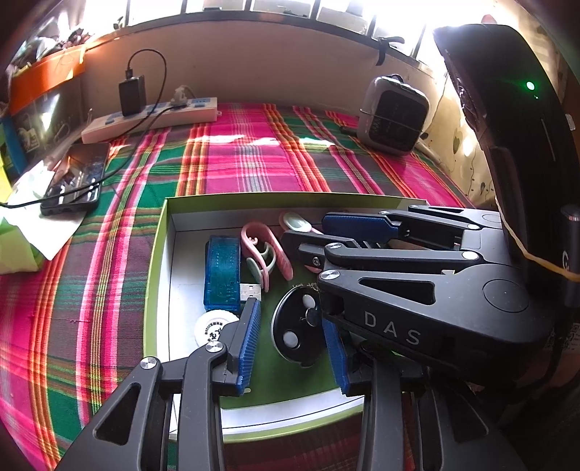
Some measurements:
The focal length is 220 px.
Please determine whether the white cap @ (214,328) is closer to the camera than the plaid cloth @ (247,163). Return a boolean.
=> true
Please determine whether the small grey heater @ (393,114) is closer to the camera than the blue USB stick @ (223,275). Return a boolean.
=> false
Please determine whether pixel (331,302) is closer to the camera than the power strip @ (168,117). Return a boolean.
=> true
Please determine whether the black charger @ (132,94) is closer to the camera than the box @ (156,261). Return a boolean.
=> false
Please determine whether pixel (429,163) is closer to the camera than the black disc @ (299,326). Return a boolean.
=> false
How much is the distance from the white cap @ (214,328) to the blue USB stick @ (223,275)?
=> 35mm
